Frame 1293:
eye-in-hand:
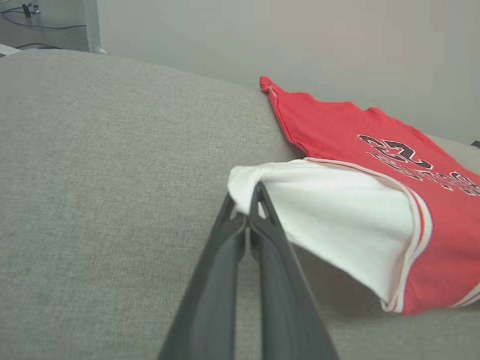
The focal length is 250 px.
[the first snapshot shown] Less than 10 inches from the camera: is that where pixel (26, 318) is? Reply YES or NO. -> YES
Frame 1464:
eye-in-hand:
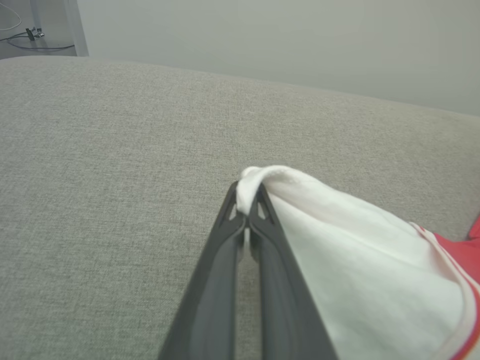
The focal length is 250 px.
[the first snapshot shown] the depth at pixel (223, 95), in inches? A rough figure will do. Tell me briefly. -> The image puts pixel (223, 95) at a depth of 14 inches.
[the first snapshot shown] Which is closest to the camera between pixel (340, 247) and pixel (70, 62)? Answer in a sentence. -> Between pixel (340, 247) and pixel (70, 62), the one that comes first in depth is pixel (340, 247).
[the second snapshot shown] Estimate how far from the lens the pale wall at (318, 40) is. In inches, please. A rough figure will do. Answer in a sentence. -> The pale wall at (318, 40) has a depth from the camera of 20 inches.
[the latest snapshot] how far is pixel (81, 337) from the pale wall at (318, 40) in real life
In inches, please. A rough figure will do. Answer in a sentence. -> The distance separating the pale wall at (318, 40) and pixel (81, 337) is roughly 24 inches.
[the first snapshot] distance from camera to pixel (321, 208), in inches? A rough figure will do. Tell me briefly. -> The distance between the lens and pixel (321, 208) is 5 inches.
